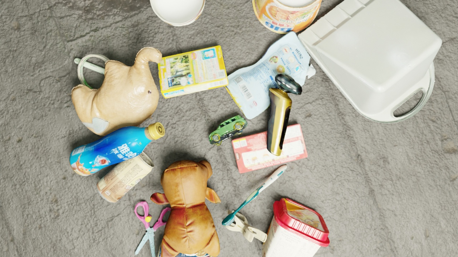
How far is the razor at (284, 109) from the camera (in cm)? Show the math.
Opposite edges: (292, 78), (268, 150)
True size across the line of sight ≈ 15.6 cm
Size in pixels = √((292 - 268)² + (150 - 78)²) = 76 px
Focal length ≈ 330 px
Distance = focal length × true size / size in pixels = 330 × 15.6 / 76 = 67.7 cm
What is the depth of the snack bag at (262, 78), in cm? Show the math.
Opposite edges: (234, 101), (306, 50)
True size across the line of sight ≈ 18.9 cm
Size in pixels = √((306 - 234)² + (101 - 50)²) = 88 px
Distance = focal length × true size / size in pixels = 330 × 18.9 / 88 = 70.9 cm
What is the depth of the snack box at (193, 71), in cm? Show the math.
Opposite edges: (159, 79), (225, 65)
True size across the line of sight ≈ 14.2 cm
Size in pixels = √((225 - 159)² + (79 - 65)²) = 67 px
Distance = focal length × true size / size in pixels = 330 × 14.2 / 67 = 69.9 cm
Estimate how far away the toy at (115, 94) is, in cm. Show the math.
Opposite edges: (71, 91), (158, 91)
True size across the line of sight ≈ 17.8 cm
Size in pixels = 158 - 71 = 87 px
Distance = focal length × true size / size in pixels = 330 × 17.8 / 87 = 67.5 cm
